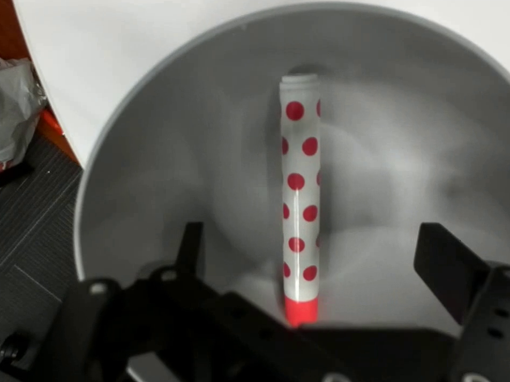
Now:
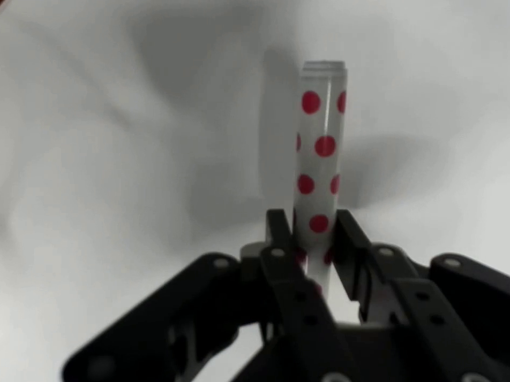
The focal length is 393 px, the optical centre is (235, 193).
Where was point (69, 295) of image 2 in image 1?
out of view
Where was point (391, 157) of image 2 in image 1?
out of view
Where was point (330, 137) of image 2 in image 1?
moved
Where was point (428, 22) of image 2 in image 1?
out of view
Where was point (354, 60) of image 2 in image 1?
out of view
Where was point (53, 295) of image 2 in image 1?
out of view
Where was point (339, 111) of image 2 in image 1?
moved
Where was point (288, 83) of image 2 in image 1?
out of view
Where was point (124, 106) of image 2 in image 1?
out of view
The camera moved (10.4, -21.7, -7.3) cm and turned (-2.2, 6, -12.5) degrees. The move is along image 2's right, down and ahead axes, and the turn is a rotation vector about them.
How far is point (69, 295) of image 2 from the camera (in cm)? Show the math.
Match in image 1: out of view, so can't triangulate
Depth by eye ≈ 21.7 cm
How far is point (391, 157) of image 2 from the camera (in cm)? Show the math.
Match in image 1: out of view, so can't triangulate
Depth by eye ≈ 18.9 cm
